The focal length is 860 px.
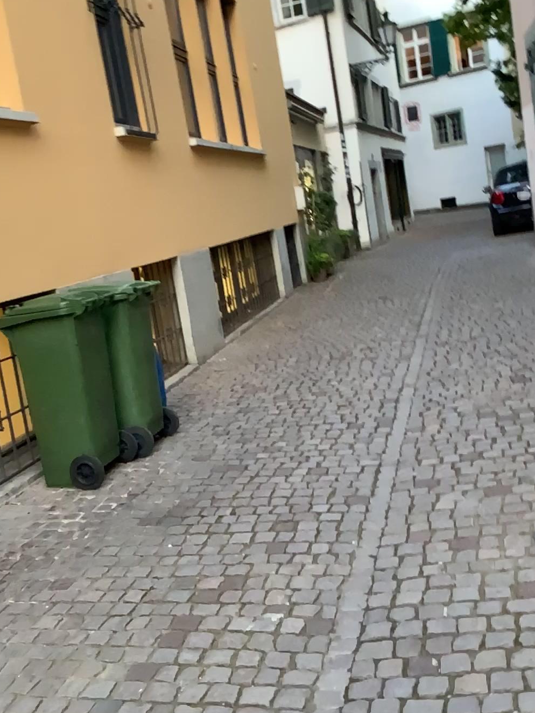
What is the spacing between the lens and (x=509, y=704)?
7.60 feet

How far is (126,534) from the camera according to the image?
12.8ft

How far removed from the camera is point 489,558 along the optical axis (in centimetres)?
315

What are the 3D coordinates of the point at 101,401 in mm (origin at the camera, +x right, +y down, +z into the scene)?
(-899, 241, 4712)

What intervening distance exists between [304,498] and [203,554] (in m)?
0.68

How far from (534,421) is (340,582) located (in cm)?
189

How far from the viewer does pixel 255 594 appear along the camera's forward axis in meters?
3.18

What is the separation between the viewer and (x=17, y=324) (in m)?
4.62

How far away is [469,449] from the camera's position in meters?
4.37

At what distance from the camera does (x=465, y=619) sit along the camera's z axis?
2773mm

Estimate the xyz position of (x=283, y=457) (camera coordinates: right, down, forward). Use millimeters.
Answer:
(89, 546, 4713)

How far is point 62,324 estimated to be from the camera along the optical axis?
4629 millimetres

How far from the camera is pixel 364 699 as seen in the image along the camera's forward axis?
2.46 m

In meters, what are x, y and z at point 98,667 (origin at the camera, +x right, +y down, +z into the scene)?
(-0.54, 0.99, 2.81)
